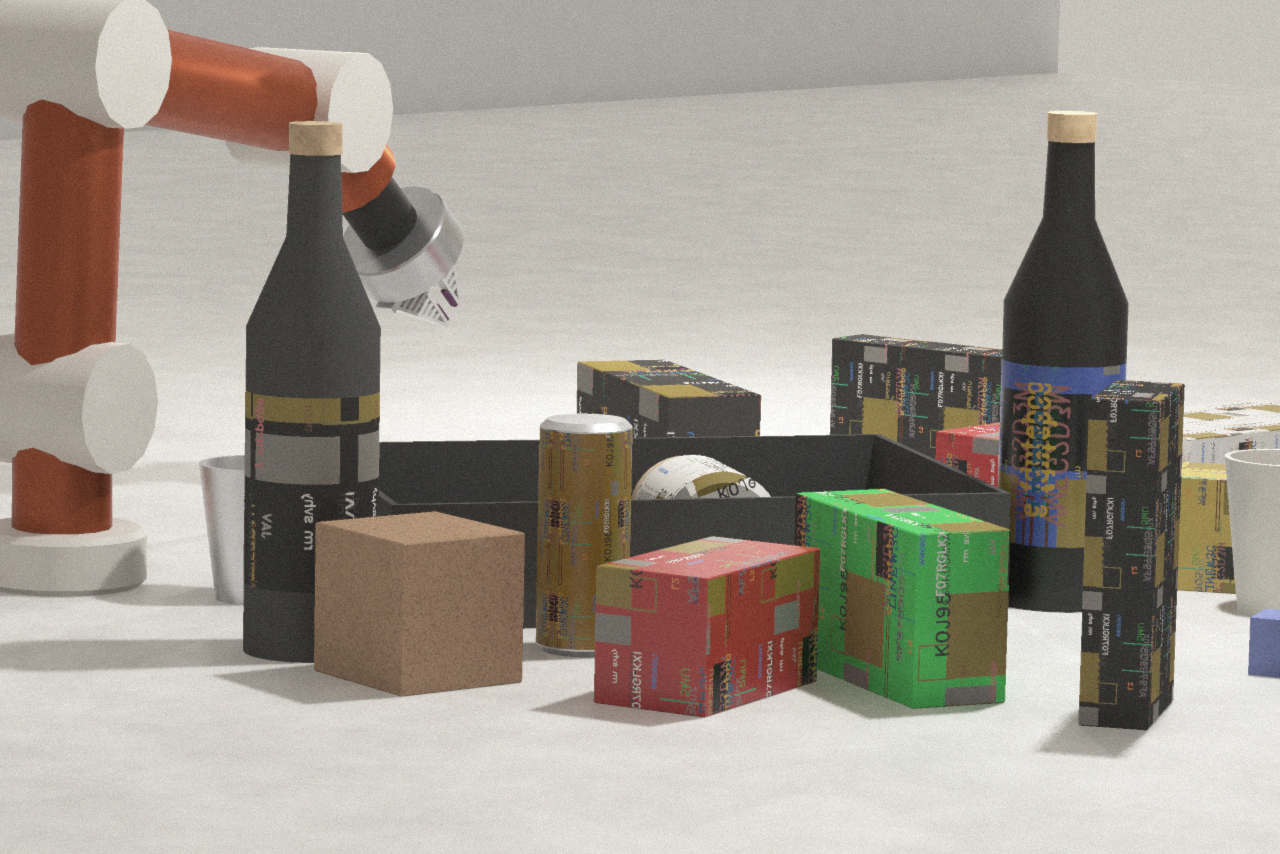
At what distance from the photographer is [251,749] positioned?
8.032 feet

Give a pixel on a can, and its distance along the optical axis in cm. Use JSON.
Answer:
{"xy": [579, 523], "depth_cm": 270.8}

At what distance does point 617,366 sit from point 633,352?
2.371 feet

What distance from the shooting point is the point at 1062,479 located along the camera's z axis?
2.891 meters

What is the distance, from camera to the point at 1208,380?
159.49 inches

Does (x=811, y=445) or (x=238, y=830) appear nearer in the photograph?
(x=238, y=830)

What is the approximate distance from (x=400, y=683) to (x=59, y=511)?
384 mm

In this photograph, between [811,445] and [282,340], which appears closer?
[282,340]

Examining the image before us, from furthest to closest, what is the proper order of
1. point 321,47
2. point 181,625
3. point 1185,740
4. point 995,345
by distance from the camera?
point 321,47, point 995,345, point 181,625, point 1185,740

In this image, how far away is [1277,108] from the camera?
295.38 inches

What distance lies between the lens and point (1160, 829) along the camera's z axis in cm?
230.6

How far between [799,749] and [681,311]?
2.030m

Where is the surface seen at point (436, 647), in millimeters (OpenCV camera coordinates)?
(-111, 120, 2604)

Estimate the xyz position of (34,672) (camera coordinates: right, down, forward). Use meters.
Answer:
(-0.335, 0.136, 2.643)

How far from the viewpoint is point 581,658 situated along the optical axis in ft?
8.920

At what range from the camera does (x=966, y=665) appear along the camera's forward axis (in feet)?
8.532

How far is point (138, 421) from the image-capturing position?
291.4cm

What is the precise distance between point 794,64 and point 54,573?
491.0 cm
